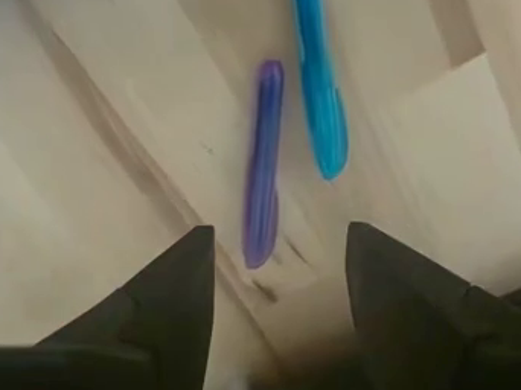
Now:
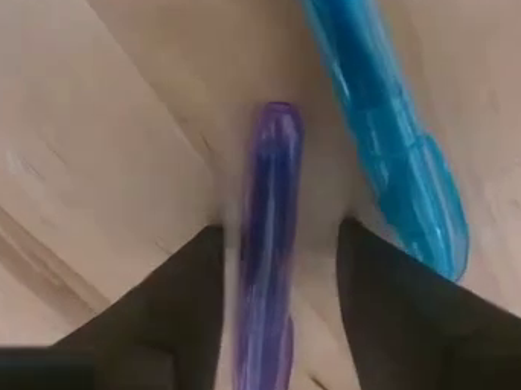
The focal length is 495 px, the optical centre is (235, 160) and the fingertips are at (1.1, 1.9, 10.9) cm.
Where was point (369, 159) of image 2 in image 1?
[308, 93]
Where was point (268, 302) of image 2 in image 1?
[264, 176]
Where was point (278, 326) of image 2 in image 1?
[269, 193]
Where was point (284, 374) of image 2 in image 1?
[271, 230]
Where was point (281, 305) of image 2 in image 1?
[271, 179]
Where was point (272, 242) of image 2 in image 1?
[268, 139]
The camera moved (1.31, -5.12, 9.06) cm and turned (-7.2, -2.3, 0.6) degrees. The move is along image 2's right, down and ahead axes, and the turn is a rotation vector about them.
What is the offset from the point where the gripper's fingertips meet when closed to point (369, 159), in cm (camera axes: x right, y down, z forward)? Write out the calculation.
Same point in image 1: (308, 93)
Lens distortion: small
With the camera's turn undone = (308, 93) rotated by (7.2, 2.3, -0.6) degrees = (330, 27)
Parallax in y = 27 - 159 = -132 px
Pixels from centre = 27 - 160 = -133 px
Depth = (focal length * move down - pixels from centre * move ahead) / parallax = (495 * (-5.12) - (-133) * 9.06) / (-132) = (-2534.4 - (-1204.98)) / (-132) = -1329.42 / (-132) = 10.1 cm
Right of the camera = (x - centre x) * depth / focal length = (369 - 235) * 10.1 / 495 = 2.7 cm
Down from the camera = (y - centre y) * depth / focal length = (159 - 160) * 10.1 / 495 = 0.0 cm
Offset = (right, down, depth) - fingertips = (2.7, 0.0, 10.1) - (1.1, 1.9, 10.9) = (1.6, -1.9, -0.8) cm
Would the fingertips close on that exact spot? no
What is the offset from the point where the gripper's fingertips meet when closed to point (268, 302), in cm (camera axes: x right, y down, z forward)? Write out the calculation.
Same point in image 1: (264, 176)
Lens distortion: small
With the camera's turn undone = (264, 176) rotated by (7.2, 2.3, -0.6) degrees = (284, 113)
Parallax in y = 113 - 302 = -189 px
Pixels from centre = 113 - 160 = -47 px
Depth = (focal length * move down - pixels from centre * move ahead) / parallax = (495 * (-5.12) - (-47) * 9.06) / (-189) = (-2534.4 - (-425.82)) / (-189) = -2108.58 / (-189) = 11.2 cm
Right of the camera = (x - centre x) * depth / focal length = (268 - 235) * 11.2 / 495 = 0.7 cm
Down from the camera = (y - centre y) * depth / focal length = (302 - 160) * 11.2 / 495 = 3.2 cm
Offset = (right, down, depth) - fingertips = (0.7, 3.2, 11.2) - (1.1, 1.9, 10.9) = (-0.4, 1.3, 0.3) cm
Would the fingertips close on that exact spot? maybe
